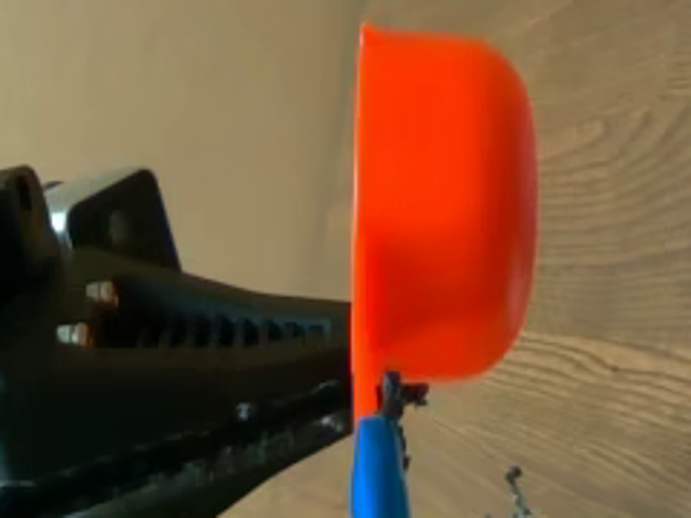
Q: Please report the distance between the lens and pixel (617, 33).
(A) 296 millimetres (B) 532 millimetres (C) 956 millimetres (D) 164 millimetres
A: (B)
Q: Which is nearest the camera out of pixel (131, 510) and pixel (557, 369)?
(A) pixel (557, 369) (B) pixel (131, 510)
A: (B)
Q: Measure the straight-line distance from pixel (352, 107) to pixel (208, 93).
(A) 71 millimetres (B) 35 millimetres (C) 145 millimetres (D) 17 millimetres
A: (C)
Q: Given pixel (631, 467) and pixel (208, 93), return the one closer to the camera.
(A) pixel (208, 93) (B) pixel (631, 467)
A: (B)
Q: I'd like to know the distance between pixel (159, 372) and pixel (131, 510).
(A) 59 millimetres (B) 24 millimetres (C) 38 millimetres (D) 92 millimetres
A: (B)
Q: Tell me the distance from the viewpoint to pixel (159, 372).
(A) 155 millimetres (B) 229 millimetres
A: (A)
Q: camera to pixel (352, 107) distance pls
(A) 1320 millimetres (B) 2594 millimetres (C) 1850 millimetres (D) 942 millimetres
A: (D)
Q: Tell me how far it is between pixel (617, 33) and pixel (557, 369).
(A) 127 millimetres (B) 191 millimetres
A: (B)
